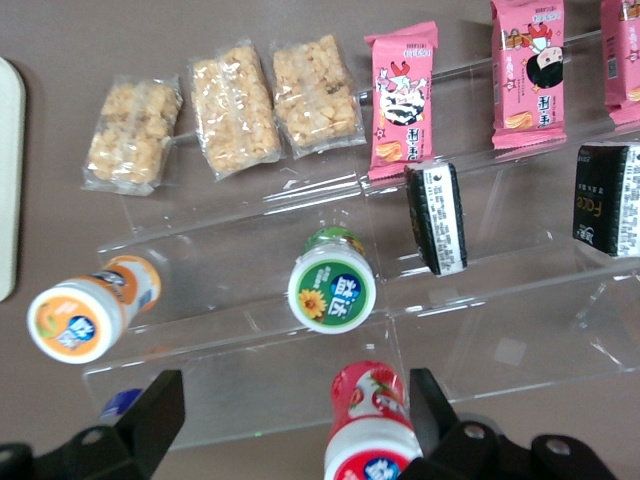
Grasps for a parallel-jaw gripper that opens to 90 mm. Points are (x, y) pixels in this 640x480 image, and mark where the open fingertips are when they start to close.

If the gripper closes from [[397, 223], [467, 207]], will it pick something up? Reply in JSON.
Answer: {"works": true}

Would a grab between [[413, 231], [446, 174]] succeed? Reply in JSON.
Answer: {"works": false, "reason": "too_narrow"}

